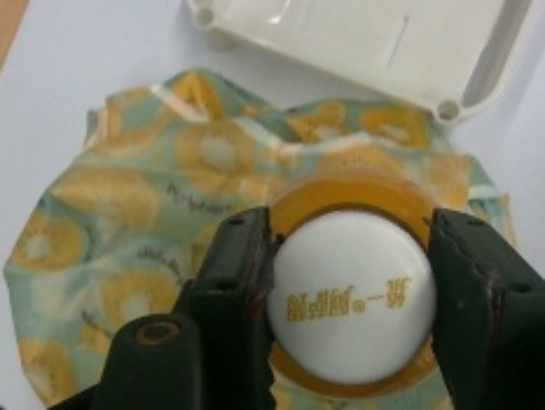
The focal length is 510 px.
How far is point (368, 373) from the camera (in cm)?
9.7
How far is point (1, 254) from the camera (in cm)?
38.1
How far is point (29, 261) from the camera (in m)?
0.27
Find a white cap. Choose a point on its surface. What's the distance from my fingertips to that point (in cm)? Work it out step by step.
Where the fingertips would meet: pixel (347, 268), depth ≈ 11.4 cm
White cap: pixel (349, 301), depth ≈ 9.6 cm
Ahead = object depth − fingertip depth = 9.6 − 11.4 = -1.8 cm
Right of the fingertips ≈ -0.1 cm
Down from the fingertips ≈ 0.5 cm
Total distance = √(ahead² + right² + down²) = √((-1.8)² + (-0.1)² + 0.5²) = 1.9 cm
